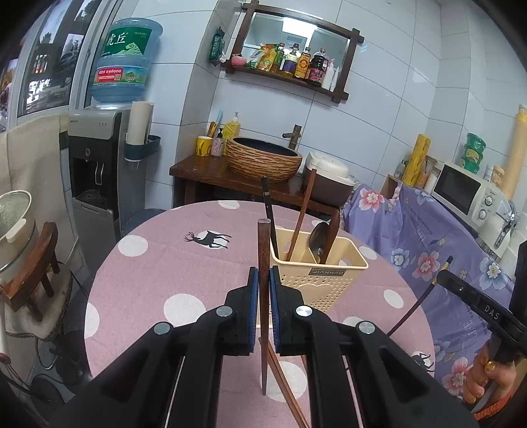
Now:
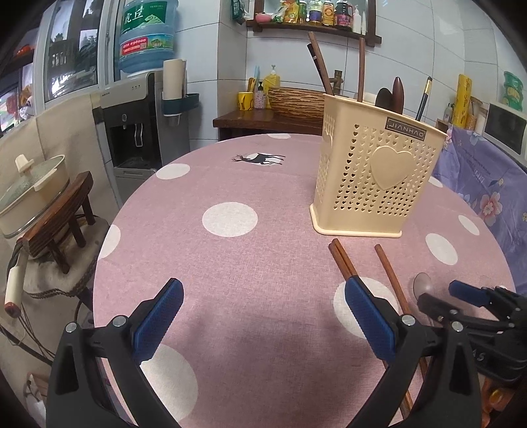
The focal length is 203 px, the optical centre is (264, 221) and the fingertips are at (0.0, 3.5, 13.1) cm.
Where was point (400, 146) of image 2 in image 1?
[319, 282]
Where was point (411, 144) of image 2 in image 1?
[330, 279]
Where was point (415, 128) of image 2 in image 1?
[336, 270]
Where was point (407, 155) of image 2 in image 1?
[325, 286]
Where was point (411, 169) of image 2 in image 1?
[329, 291]
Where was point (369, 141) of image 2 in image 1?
[293, 282]
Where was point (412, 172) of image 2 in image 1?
[329, 293]
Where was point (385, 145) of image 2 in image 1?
[306, 283]
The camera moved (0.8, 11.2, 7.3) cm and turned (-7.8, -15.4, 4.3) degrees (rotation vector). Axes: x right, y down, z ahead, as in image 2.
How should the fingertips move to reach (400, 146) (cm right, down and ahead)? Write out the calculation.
Match in image 1: (319, 282)
Lens distortion: too large to triangulate
Depth ≈ 15.6 cm
Right of the camera ≈ 13.4 cm
Down from the camera ≈ -7.4 cm
From the fingertips = (right, down, depth) − fingertips = (13.4, -7.4, 15.6) − (0.0, 3.5, 13.1) = (13.4, -10.9, 2.5) cm
Between the fingers? no
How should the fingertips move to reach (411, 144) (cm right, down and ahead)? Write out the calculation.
Match in image 1: (330, 279)
Lens distortion: too large to triangulate
Depth ≈ 15.2 cm
Right of the camera ≈ 14.7 cm
Down from the camera ≈ -7.7 cm
From the fingertips = (right, down, depth) − fingertips = (14.7, -7.7, 15.2) − (0.0, 3.5, 13.1) = (14.7, -11.2, 2.1) cm
Between the fingers? no
